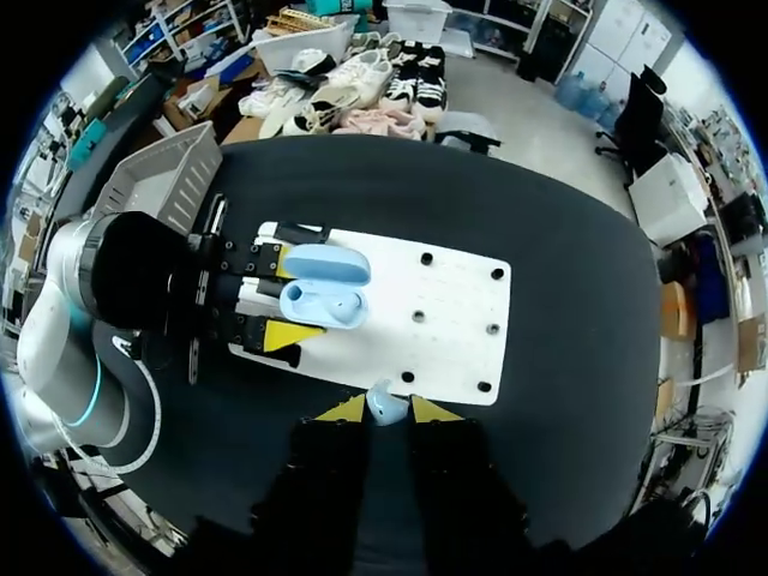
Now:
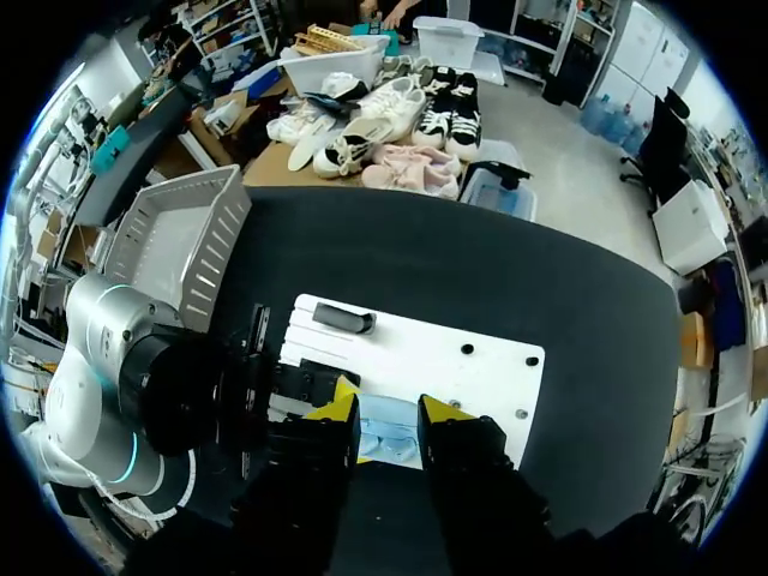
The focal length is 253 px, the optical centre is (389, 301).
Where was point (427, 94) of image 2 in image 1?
[394, 65]
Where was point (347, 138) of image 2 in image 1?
[314, 105]
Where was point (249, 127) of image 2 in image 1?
[221, 110]
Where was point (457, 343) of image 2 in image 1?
[416, 254]
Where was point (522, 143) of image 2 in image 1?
[494, 116]
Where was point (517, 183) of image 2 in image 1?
[487, 149]
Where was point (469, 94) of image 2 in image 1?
[436, 64]
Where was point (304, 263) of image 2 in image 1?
[268, 198]
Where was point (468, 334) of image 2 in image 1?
[427, 246]
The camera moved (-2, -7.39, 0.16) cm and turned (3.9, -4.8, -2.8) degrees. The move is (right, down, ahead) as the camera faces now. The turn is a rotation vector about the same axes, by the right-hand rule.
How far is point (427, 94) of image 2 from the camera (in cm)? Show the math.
Same point in image 1: (394, 65)
Lens distortion: too large to triangulate
Estimated depth ≈ 69.7 cm
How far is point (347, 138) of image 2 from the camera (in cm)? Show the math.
Same point in image 1: (314, 105)
Lens distortion: too large to triangulate
Estimated depth ≈ 55.3 cm
